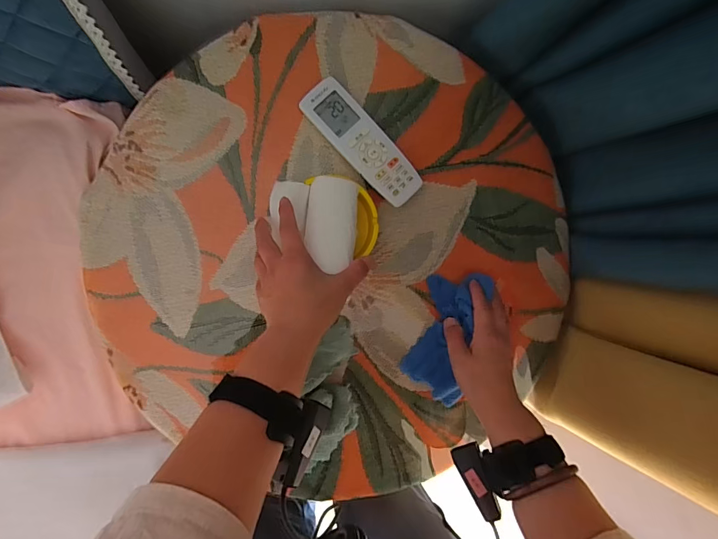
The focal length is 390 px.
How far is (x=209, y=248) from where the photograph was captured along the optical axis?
17.41 inches

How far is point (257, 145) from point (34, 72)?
228mm

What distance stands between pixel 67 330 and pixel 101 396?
0.09 meters

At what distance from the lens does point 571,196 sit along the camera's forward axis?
495mm

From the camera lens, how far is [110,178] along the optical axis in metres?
0.42

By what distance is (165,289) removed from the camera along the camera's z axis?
1.433 ft

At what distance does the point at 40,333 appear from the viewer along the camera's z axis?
17.75 inches

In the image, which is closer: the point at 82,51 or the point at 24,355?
the point at 82,51

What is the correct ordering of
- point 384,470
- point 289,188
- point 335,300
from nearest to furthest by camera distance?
point 335,300 → point 289,188 → point 384,470

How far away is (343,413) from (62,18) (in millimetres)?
469

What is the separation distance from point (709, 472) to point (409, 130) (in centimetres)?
41.3

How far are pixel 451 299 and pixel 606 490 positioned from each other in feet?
1.18

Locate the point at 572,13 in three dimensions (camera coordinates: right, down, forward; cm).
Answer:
(20.6, -24.7, 38.1)

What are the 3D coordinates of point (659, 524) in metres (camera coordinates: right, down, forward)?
(0.366, 0.309, 0.479)

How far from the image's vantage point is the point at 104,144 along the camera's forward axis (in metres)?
0.45

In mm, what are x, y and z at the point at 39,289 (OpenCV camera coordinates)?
(-360, 22, 445)

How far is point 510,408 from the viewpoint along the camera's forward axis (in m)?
0.39

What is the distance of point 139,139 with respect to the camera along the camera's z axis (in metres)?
0.43

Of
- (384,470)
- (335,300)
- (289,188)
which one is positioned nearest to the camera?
(335,300)

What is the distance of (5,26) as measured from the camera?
33.7 cm

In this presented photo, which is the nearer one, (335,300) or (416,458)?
(335,300)

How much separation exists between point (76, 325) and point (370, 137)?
1.321 ft
